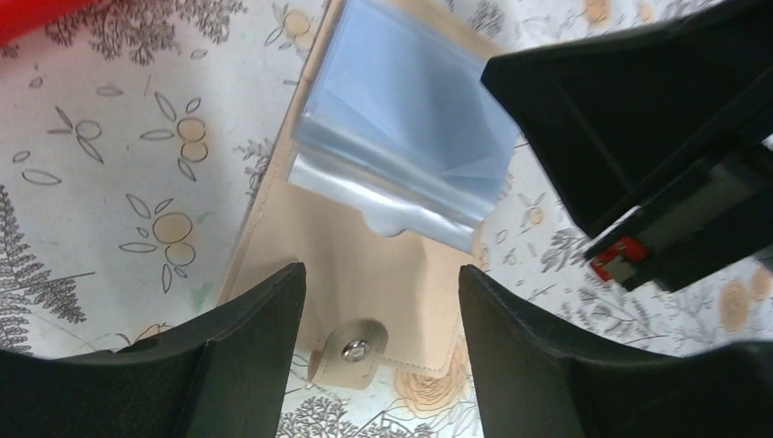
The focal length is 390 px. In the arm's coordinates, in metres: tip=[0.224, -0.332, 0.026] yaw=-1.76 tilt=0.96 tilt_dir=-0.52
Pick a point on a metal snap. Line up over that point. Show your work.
Metal snap: at (355, 349)
Going straight down, the gripper lands at: (365, 267)
Gap right in the picture ≈ -0.004 m
Gap up in the picture ≈ -0.034 m
Picture right, in the arm's axes = (cos(yaw), sin(yaw)) = (cos(-1.76), sin(-1.76)) = (-0.188, -0.982)
Picture up, in the arm's axes = (-sin(yaw), cos(yaw)) = (0.982, -0.188)
Move = gap right × picture right + gap up × picture up = -0.004 × (-0.188, -0.982) + (-0.034) × (0.982, -0.188) = (-0.033, 0.010) m
Goal = tip + move = (0.224, -0.332) + (-0.033, 0.010) = (0.191, -0.322) m
Length of the move = √((-0.033)² + 0.010²) = 0.034 m
Lined up before moving (within 0.02 m)? 0.034 ≥ 0.02, so no
